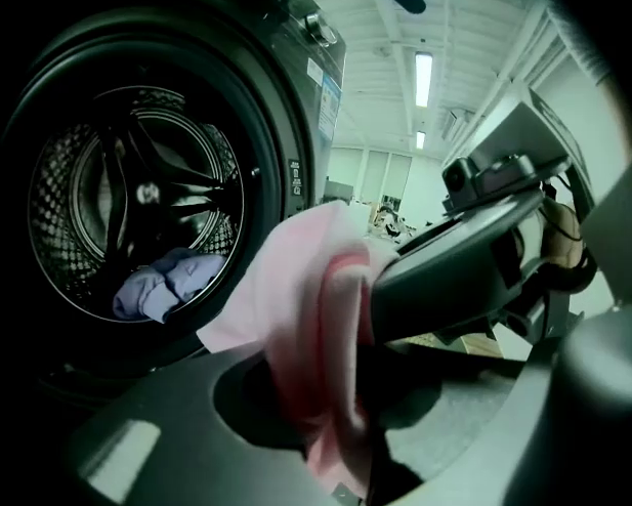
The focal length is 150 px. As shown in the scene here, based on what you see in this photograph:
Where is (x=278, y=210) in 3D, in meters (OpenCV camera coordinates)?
(-0.057, -0.064, 0.225)

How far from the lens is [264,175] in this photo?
0.614ft

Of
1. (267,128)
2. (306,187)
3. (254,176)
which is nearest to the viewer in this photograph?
(267,128)

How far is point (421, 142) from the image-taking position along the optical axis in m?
2.827

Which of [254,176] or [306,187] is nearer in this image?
[254,176]

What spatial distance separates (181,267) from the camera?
0.241 metres

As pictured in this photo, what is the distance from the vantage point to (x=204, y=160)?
0.424m

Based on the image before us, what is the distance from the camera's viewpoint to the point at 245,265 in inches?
9.89

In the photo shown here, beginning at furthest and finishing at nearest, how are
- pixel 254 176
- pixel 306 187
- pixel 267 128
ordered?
1. pixel 306 187
2. pixel 254 176
3. pixel 267 128

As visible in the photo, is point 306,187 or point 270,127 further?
point 306,187

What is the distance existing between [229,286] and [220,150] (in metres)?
0.468

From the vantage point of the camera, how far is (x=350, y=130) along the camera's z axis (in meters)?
3.564

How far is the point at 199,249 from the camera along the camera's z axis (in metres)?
0.499

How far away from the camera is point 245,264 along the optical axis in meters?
0.252

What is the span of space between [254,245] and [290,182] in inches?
4.44

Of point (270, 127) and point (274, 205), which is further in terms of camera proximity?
point (274, 205)

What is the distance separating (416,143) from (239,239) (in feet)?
15.847

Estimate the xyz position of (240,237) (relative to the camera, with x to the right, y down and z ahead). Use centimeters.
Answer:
(-14.0, -3.0, 27.0)

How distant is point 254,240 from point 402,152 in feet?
18.179

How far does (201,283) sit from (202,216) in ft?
1.218

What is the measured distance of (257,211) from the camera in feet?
0.728

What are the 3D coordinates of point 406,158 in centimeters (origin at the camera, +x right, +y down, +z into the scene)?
(273.3, -293.4, 389.9)

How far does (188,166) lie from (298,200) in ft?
1.487
